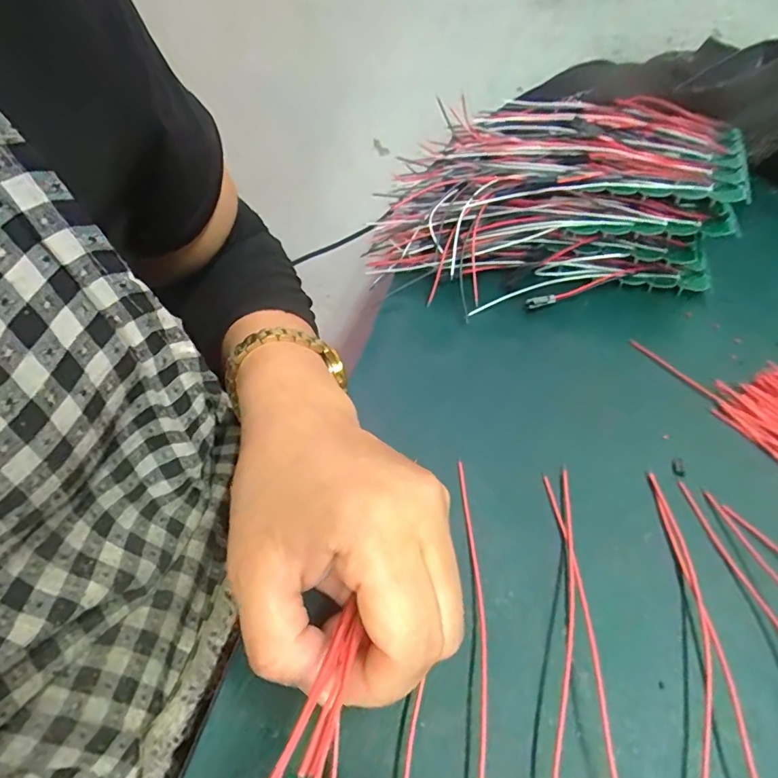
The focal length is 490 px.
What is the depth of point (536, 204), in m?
0.295
